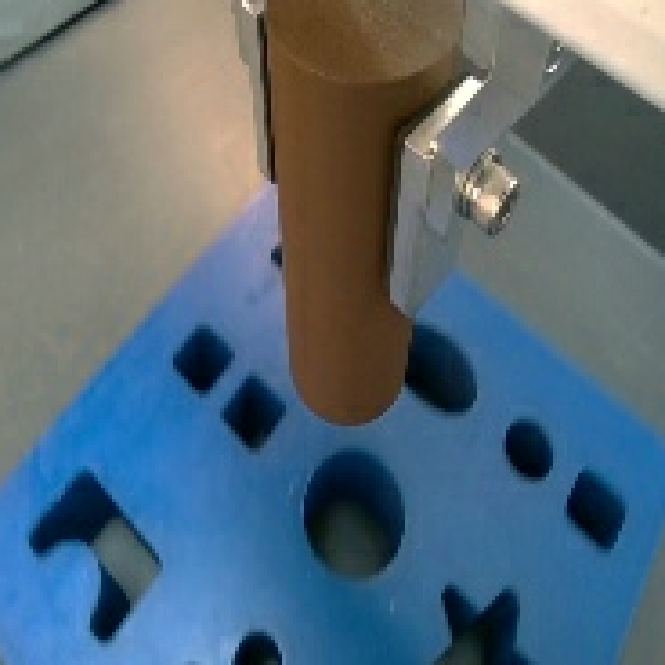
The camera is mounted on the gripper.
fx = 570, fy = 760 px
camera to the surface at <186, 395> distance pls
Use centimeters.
About 25.7 centimeters.

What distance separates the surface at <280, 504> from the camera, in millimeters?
About 239 millimeters.

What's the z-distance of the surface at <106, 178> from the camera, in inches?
About 14.6 inches.

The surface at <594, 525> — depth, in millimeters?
About 262 millimeters.

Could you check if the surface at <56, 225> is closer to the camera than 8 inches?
No.

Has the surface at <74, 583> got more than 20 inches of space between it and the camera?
No.

